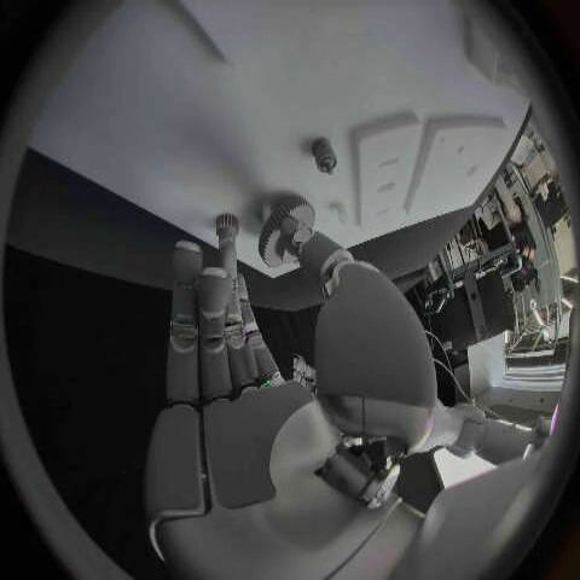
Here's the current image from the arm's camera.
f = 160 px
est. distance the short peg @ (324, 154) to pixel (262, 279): 24.3 cm
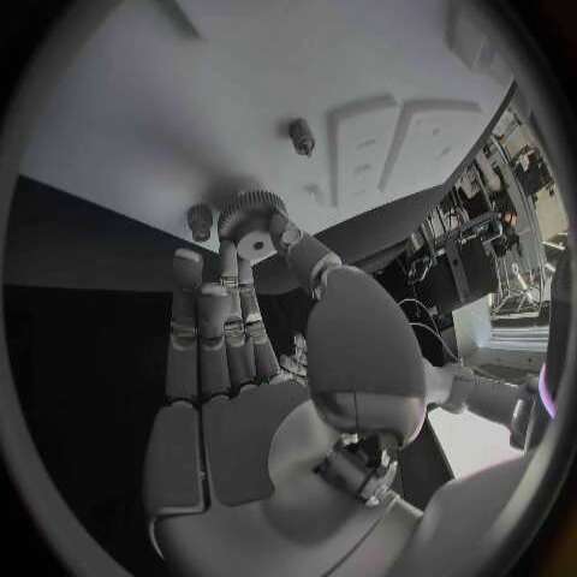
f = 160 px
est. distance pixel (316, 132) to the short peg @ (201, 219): 10.6 cm
